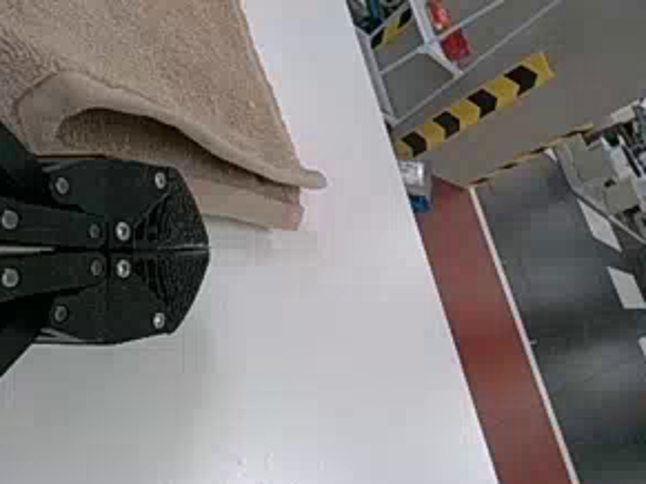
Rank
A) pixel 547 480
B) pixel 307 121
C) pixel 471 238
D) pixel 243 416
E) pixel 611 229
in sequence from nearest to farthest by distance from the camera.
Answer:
1. pixel 243 416
2. pixel 307 121
3. pixel 547 480
4. pixel 471 238
5. pixel 611 229

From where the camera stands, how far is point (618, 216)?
8866 millimetres

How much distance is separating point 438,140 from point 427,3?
0.598m

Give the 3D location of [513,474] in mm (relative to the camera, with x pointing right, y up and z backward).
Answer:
(832, -1013, -2009)

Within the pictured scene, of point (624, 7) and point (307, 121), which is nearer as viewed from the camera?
point (307, 121)

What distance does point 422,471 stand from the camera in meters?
0.302

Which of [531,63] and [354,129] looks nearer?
[354,129]

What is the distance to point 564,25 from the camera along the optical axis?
186.8 centimetres

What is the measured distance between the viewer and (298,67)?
1.299 feet

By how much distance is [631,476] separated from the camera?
3.252m

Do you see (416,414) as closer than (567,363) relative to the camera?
Yes

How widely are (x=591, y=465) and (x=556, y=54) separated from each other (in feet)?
7.840

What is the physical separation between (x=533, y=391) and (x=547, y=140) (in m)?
1.383

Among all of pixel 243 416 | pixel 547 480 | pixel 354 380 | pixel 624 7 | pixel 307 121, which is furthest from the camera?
pixel 547 480

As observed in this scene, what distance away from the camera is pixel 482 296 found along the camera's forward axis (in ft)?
8.305

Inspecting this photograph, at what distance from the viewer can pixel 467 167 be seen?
265.4 centimetres

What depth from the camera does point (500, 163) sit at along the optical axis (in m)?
2.690

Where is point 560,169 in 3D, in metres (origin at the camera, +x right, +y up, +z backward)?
(3.088, 0.939, -5.992)

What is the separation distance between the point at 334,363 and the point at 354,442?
4.6 centimetres

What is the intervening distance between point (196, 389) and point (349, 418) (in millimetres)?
99

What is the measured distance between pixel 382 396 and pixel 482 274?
2509mm

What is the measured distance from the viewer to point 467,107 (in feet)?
7.017

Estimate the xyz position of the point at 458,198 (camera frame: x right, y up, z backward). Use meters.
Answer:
(0.819, 0.261, -2.845)
